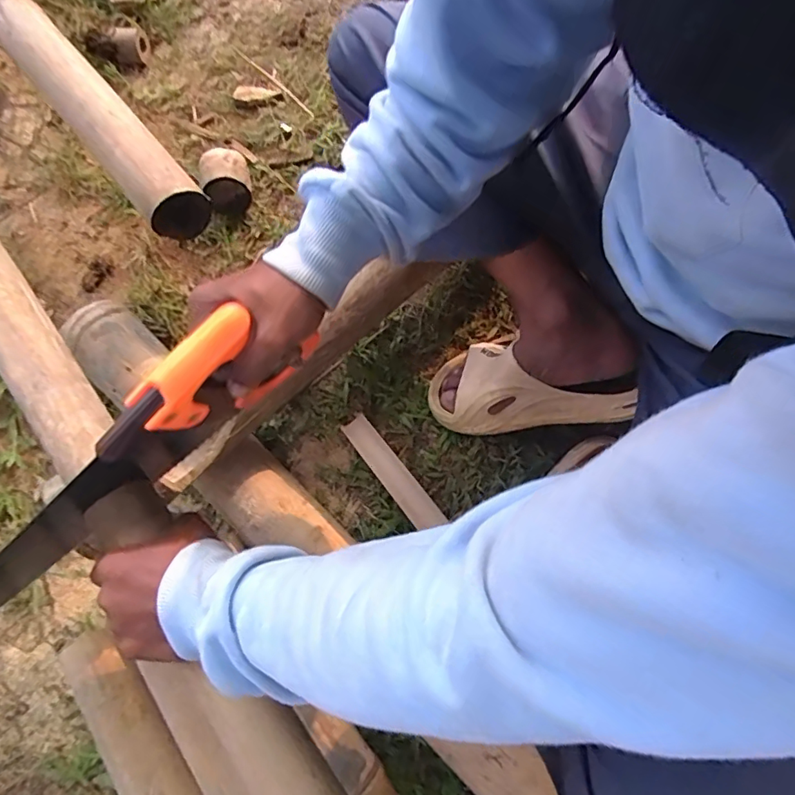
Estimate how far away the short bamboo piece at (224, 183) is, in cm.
73.9
